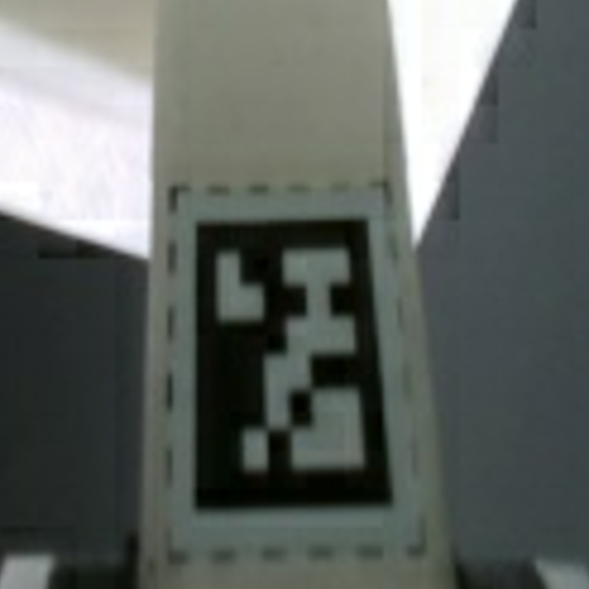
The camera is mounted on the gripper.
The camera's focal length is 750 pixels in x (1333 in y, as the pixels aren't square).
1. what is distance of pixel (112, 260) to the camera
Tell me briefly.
I'd estimate 19.0 cm.
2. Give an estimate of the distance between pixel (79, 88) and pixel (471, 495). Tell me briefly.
~15.8 cm
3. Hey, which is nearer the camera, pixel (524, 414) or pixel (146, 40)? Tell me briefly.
Pixel (146, 40).
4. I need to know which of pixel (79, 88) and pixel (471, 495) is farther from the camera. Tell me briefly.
Pixel (471, 495) is farther.
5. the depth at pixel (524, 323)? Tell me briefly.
I'd estimate 21.7 cm.
